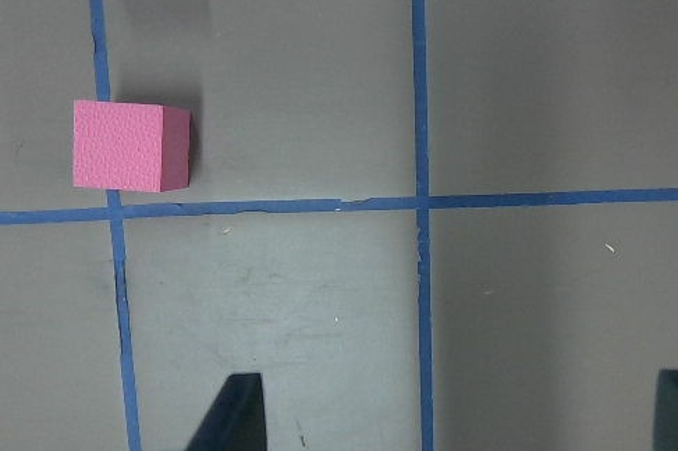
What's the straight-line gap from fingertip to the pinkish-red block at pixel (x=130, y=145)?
Around 36.1 centimeters, I'd say.
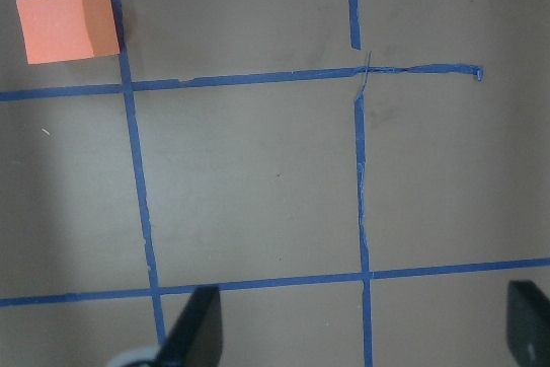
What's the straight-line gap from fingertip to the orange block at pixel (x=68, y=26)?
Around 38.6 centimeters, I'd say.
